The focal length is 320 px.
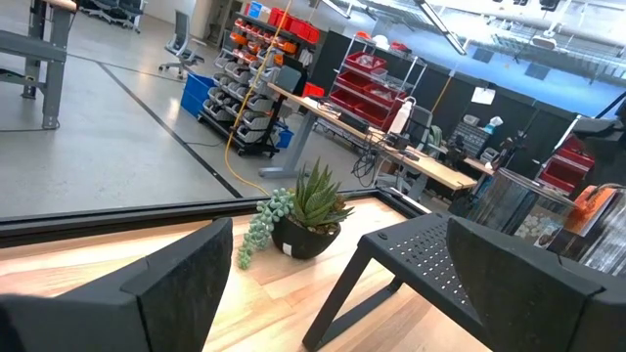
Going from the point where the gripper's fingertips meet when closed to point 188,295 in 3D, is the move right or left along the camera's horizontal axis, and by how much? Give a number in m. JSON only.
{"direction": "left", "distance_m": 0.041}

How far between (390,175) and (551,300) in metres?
3.21

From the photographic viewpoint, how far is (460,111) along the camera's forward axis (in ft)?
13.65

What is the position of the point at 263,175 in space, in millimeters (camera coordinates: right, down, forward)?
(-499, -33, 3042)

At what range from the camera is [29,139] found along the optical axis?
203.7cm

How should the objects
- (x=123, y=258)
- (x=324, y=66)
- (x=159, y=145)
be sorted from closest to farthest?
(x=123, y=258), (x=159, y=145), (x=324, y=66)

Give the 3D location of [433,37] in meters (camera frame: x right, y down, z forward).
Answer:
(1.783, -2.133, 4.746)

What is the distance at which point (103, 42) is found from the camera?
4.65 meters

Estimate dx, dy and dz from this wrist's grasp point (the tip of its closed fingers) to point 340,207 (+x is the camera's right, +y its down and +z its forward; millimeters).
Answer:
(24, 20, 323)

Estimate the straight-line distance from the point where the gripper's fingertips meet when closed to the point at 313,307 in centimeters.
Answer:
29.3

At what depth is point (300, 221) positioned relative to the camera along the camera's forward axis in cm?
41.9

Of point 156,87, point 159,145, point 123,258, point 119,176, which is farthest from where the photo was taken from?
point 156,87

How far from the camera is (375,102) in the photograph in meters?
4.00

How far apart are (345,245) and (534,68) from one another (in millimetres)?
4822

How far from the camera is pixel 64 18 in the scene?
206.9cm

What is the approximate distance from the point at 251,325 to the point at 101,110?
3.29m

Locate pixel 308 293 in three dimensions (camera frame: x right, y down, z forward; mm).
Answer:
(-9, 142, 390)

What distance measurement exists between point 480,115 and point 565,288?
4553mm

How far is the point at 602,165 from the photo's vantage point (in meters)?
0.32

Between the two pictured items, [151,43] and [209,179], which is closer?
[209,179]

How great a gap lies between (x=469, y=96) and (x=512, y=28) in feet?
3.67

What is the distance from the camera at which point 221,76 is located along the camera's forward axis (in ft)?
11.34

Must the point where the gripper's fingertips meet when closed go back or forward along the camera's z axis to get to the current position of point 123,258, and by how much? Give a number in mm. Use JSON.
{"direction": "forward", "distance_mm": 213}

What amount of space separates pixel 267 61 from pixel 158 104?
1571 millimetres

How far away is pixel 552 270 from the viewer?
0.223 ft

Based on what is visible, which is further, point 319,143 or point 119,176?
point 319,143

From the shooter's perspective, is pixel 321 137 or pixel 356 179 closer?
pixel 356 179
